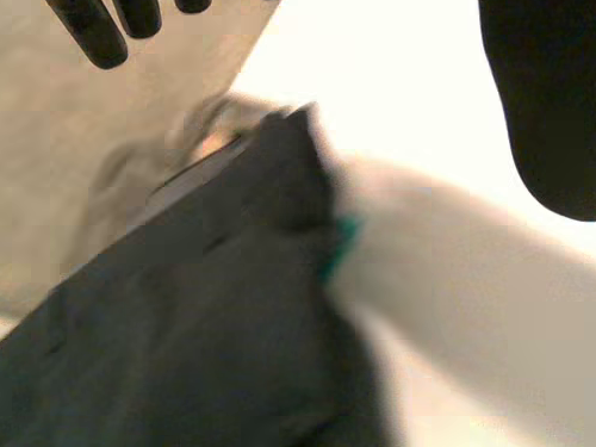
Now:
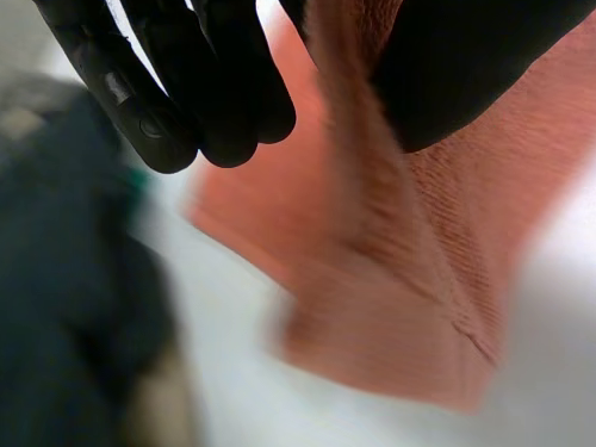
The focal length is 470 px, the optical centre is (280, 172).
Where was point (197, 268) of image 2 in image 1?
[424, 362]
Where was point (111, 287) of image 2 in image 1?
[326, 383]
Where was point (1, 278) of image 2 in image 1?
[193, 343]
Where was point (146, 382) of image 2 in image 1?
out of view
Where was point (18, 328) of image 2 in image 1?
[209, 419]
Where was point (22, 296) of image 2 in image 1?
[215, 374]
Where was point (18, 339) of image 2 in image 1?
[208, 434]
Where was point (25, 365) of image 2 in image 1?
out of view
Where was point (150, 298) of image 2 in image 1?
[364, 396]
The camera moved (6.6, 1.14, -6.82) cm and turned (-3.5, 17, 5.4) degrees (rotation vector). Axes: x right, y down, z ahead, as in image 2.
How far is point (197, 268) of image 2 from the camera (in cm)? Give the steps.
Match in image 1: (424, 362)
Lens distortion: small
Without the rotation = (424, 362) rotated by (3.5, -17, -5.4) degrees = (294, 314)
Parallax in x = 294 - 197 = 97 px
Pixels from centre = 294 - 280 = 14 px
Depth = (focal length * move right - pixels from centre * move ahead) / parallax = (470 * 6.6 - 14 * (-6.82)) / 97 = (3102 - (-95.48)) / 97 = 3197.48 / 97 = 33.0 cm
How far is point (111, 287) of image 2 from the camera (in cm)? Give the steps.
Match in image 1: (326, 383)
Lens distortion: small
Without the rotation = (326, 383) rotated by (3.5, -17, -5.4) degrees = (204, 352)
Parallax in x = 204 - 111 = 93 px
Pixels from centre = 204 - 280 = -76 px
Depth = (focal length * move right - pixels from centre * move ahead) / parallax = (470 * 6.6 - (-76) * (-6.82)) / 93 = (3102 - 518.32) / 93 = 2583.68 / 93 = 27.8 cm
